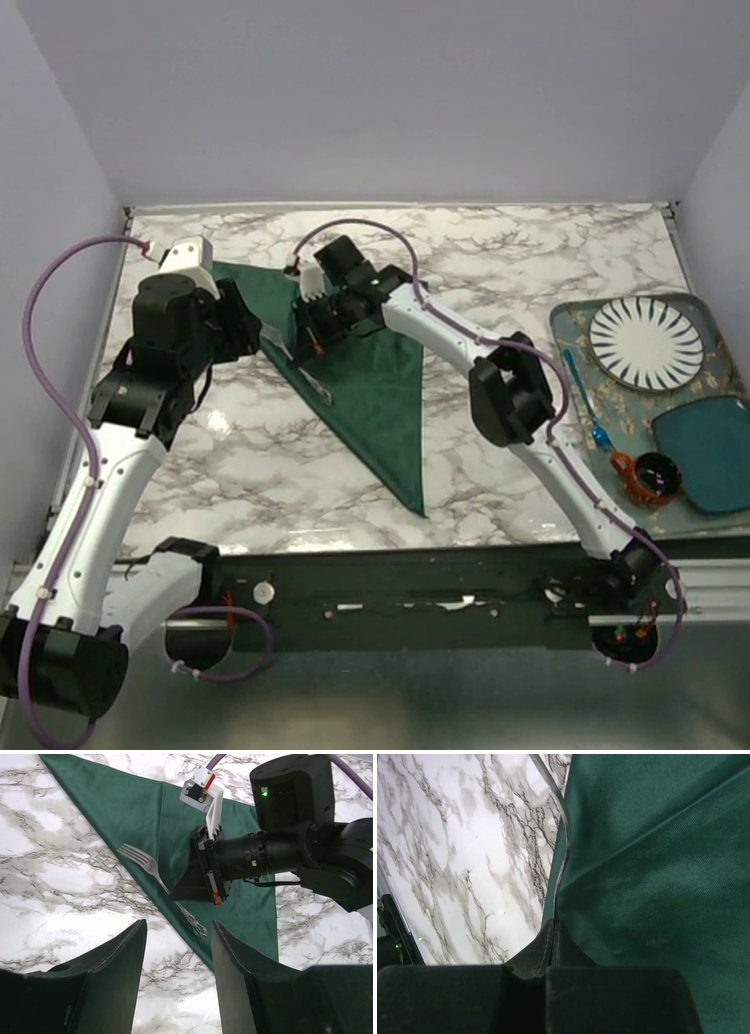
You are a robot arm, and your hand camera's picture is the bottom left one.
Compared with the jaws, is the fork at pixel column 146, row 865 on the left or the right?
Easy: left.

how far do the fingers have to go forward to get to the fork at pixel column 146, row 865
8.1in in the pointing direction.

